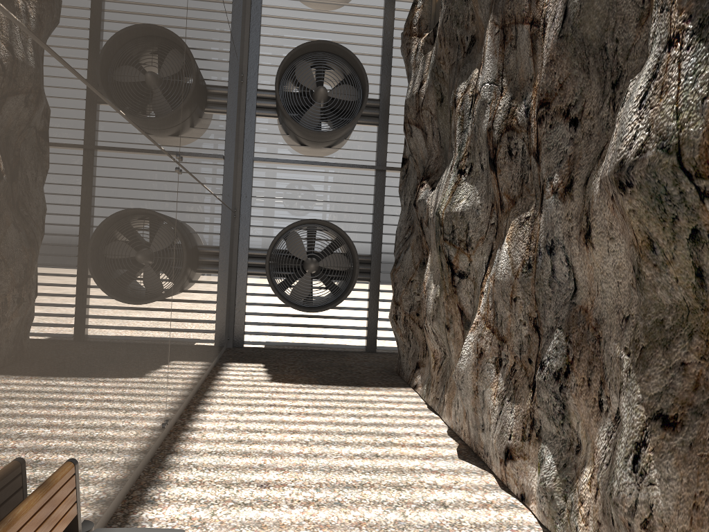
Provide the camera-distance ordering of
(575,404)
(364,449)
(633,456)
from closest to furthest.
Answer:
(633,456) → (575,404) → (364,449)

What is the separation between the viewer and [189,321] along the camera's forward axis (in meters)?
6.63

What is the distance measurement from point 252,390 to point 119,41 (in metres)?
5.34

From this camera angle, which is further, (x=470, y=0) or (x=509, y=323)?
(x=470, y=0)

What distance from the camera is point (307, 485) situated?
4.71 m

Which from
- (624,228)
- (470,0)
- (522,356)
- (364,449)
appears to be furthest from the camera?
(470,0)

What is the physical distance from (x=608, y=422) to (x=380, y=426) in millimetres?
3320

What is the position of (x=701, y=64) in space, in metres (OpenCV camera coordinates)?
(1.49, -0.87, 2.64)

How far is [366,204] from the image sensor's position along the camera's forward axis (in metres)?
11.9

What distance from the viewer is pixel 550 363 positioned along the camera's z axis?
13.9ft

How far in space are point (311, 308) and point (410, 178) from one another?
2821 mm

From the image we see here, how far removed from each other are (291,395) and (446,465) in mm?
2924

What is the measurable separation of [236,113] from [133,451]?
7.50 metres

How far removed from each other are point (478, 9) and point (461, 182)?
184 cm

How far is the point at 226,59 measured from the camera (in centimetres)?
872

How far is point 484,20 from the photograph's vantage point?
21.0ft

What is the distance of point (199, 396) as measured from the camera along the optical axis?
7469 millimetres

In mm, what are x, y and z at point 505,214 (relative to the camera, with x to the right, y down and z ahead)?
(1323, -451, 5368)

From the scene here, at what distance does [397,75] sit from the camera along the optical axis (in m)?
12.1

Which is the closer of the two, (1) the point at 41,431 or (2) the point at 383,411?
(1) the point at 41,431

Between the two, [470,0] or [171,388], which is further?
[470,0]

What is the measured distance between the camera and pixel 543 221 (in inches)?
176

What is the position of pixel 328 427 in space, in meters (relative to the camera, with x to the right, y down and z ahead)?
(-0.27, 1.68, 6.39)
